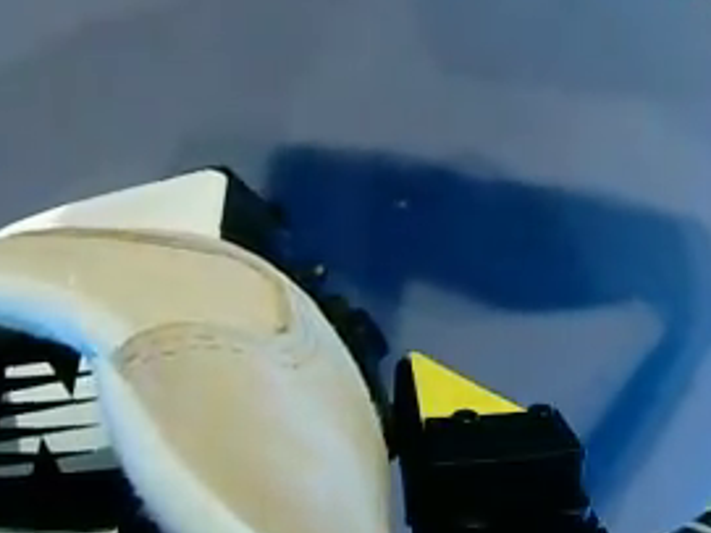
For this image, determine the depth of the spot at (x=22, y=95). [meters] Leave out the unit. 0.294
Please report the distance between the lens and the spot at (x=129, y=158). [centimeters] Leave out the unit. 32.3
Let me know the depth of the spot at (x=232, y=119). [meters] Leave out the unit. 0.344
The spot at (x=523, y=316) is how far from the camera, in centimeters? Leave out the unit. 43.1
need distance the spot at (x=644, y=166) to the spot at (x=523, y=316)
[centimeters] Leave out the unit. 20.0
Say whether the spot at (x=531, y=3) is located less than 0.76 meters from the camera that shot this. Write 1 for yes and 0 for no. 1
